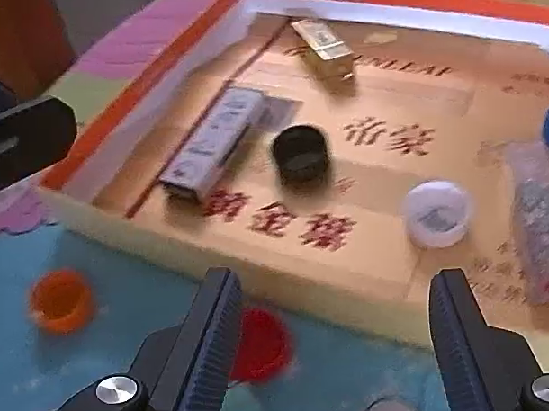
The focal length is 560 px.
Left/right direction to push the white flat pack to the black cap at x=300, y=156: right.
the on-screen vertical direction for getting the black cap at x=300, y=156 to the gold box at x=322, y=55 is up
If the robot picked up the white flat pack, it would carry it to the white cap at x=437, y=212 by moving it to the right in the frame.
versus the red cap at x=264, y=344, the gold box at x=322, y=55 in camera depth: farther
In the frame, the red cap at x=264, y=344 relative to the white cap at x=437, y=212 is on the left.
